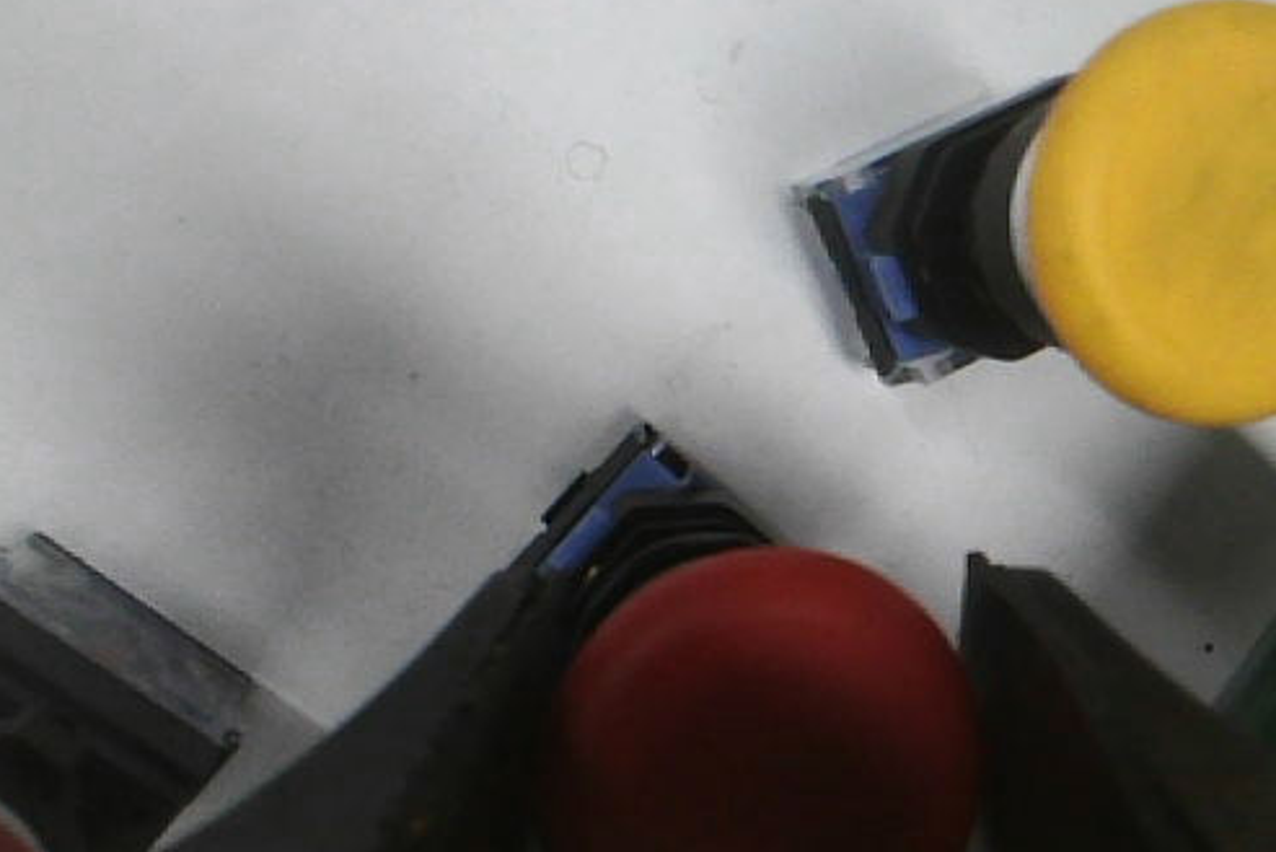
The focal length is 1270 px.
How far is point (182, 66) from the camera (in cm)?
16.0
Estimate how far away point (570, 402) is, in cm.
17.5
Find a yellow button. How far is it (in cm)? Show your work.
Position in the image: (1220, 190)
Edge pixels: (1222, 1), (1222, 423)
Apparent size = 423 - 1 = 422 px
Real size ~ 3.8 cm
Distance from the camera = focal length * real size / apparent size = 1270 * 3.8 / 422 = 11.4 cm
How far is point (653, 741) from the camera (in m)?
0.103
